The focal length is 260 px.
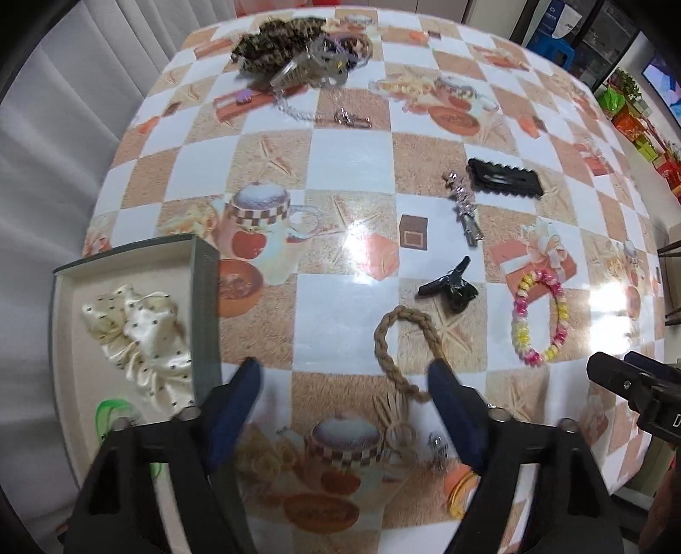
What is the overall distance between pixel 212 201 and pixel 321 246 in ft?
0.324

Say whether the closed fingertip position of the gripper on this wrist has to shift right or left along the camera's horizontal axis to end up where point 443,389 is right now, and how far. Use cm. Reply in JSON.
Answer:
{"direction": "right", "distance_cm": 3.9}

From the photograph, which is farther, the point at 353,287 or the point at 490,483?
the point at 353,287

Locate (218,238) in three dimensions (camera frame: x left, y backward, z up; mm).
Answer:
(91, -176, 38)

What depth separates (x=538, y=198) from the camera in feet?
0.597

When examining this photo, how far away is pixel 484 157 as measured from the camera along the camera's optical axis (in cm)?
18.8

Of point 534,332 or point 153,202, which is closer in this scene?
point 534,332

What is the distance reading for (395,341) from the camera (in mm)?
163

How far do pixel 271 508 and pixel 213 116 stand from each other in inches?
13.79

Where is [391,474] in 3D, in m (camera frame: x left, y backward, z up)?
(-0.033, -0.144, -0.125)

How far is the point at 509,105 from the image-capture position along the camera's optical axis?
20.4 centimetres

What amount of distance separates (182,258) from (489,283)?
221 mm

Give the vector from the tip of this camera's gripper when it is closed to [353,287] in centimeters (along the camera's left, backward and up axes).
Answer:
(-0.7, -3.8, 3.7)

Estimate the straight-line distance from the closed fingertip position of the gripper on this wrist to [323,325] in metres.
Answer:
0.039

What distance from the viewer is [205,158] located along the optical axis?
0.190m

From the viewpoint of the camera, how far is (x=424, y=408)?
154mm

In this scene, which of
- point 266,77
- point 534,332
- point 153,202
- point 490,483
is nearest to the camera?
point 490,483

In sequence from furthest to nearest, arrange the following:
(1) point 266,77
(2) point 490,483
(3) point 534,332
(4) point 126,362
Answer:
1. (1) point 266,77
2. (3) point 534,332
3. (4) point 126,362
4. (2) point 490,483

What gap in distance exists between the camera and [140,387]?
0.126m

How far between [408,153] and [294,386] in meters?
0.194

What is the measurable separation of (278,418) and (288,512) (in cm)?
8.0

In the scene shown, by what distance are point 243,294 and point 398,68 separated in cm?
28.3

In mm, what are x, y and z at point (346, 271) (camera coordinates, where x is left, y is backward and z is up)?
(-2, -171, 12)

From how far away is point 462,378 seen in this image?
157 mm

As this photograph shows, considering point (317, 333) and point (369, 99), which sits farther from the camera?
point (369, 99)

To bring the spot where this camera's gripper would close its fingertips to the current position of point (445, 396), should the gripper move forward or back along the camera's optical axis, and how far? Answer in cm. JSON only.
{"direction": "back", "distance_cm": 4.2}

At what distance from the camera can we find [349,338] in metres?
0.163
